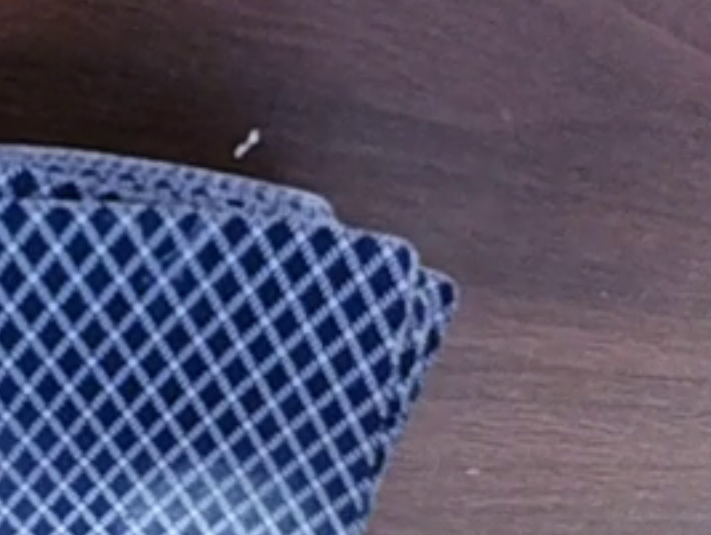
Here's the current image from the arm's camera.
Input: Compare the depth of point (280, 166) and point (632, 270); which is closer to the camera?
Output: Point (280, 166).
Input: What's nearer the camera in this picture, point (664, 405) or point (645, 169)?
Output: Point (645, 169).
Input: I'd like the distance from the camera to point (683, 496). In m, please.
Output: ~0.184 m.
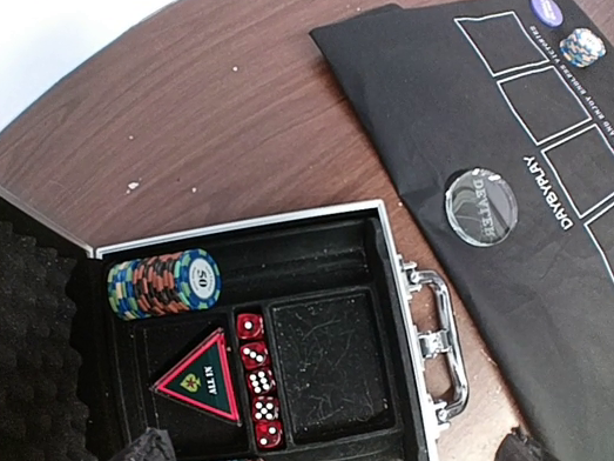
Input: Compare the depth of point (582, 288) and point (578, 33); which is closer to the camera?
Output: Point (582, 288).
Input: What's nearer the camera in this picture, point (506, 352) or point (304, 79)?
Output: Point (506, 352).
Input: I'd like the distance from the camera to point (560, 7). In m, please.
Output: ~0.370 m.
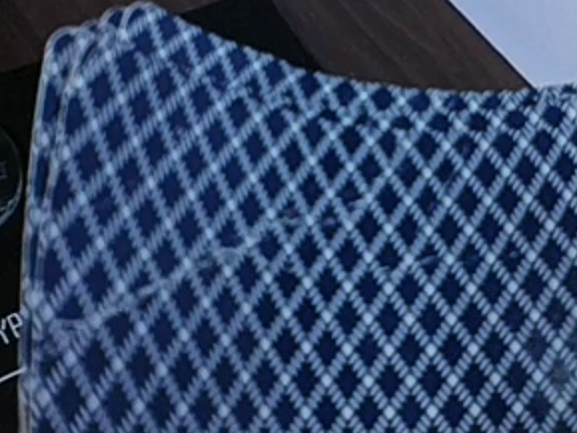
Input: Compare the depth of point (490, 380) and point (332, 64); which is closer to the camera?
Output: Point (490, 380).
Input: What's nearer the camera in this picture, point (82, 270) or point (354, 66)?
Output: Point (82, 270).
Input: I'd like the distance from the camera to point (258, 112). In m, please.
Output: ~0.063 m.
